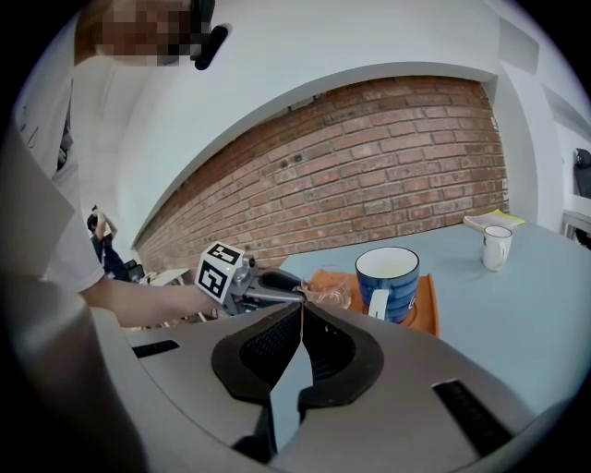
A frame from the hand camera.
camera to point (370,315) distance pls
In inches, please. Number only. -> 4.7
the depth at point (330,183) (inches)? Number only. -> 22.2
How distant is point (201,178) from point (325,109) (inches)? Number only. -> 32.8
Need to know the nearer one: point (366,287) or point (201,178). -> point (366,287)
